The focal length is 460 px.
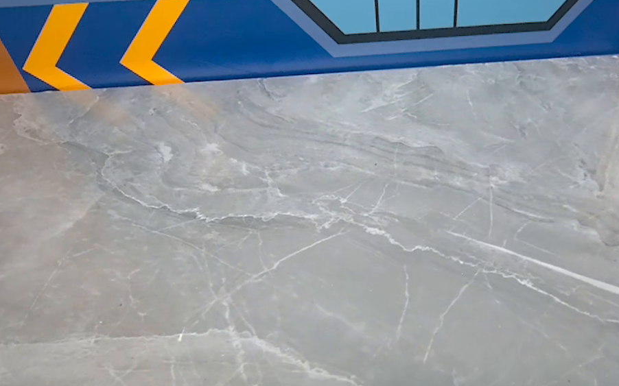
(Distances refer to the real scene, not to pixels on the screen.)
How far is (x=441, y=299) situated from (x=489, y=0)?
0.301 meters

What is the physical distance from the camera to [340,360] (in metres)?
0.212

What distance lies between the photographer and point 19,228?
322mm

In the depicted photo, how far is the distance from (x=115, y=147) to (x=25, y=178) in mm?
56

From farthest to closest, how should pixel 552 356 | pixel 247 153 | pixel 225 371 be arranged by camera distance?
1. pixel 247 153
2. pixel 225 371
3. pixel 552 356

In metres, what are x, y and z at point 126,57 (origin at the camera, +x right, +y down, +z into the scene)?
(-0.155, -0.111, 0.475)

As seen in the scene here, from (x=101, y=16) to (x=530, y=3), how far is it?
0.376 m

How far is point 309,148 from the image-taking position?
34.3cm

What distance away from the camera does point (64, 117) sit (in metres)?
0.418

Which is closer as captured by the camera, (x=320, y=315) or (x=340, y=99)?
(x=320, y=315)

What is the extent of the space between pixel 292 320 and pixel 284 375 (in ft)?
0.094

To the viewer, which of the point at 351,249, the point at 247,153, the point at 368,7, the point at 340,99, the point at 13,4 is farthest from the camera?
the point at 13,4

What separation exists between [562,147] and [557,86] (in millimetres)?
85

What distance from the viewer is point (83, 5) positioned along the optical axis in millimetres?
452

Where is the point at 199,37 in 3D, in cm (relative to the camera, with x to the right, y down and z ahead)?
(-9.0, -12.8, 45.9)

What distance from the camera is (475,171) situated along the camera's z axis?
0.966 feet

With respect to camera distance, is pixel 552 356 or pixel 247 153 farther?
pixel 247 153

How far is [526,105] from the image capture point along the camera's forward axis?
1.128 feet

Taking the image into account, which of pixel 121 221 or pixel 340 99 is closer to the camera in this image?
pixel 121 221

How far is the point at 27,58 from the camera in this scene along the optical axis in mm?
485

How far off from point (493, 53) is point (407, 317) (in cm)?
31.4

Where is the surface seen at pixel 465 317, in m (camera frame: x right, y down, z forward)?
(0.078, 0.058, 0.215)

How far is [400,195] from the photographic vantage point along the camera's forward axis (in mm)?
289
